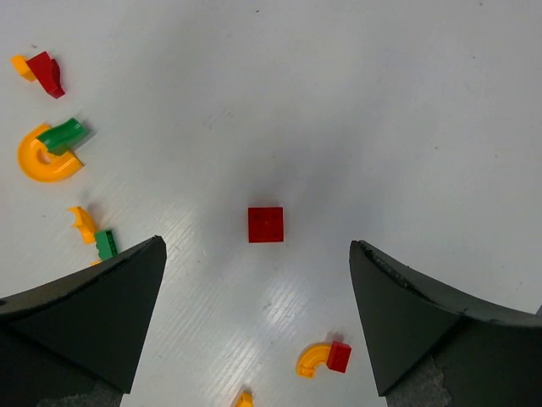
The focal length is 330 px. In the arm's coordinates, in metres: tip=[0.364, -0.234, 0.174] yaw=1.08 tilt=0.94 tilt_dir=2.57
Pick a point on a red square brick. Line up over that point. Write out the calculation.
Red square brick: at (266, 220)
Where the gripper would land: (247, 234)
Error right in the image: about 0.016 m
Error up in the image: about 0.012 m
Image right, in the arm's axes = (cos(yaw), sin(yaw)) = (cos(1.08), sin(1.08)) = (0.471, 0.882)
Image up, in the arm's axes = (-sin(yaw), cos(yaw)) = (-0.882, 0.471)
Move = error right * image right + error up * image up = 0.016 * (0.471, 0.882) + 0.012 * (-0.882, 0.471) = (-0.003, 0.020) m
Goal = tip + move = (0.364, -0.234) + (-0.003, 0.020) = (0.361, -0.214) m
Length of the move = sqrt((-0.003)^2 + 0.020^2) = 0.02022 m
Lined up already (within 0.02 m)? 0.02022 >= 0.02, so no
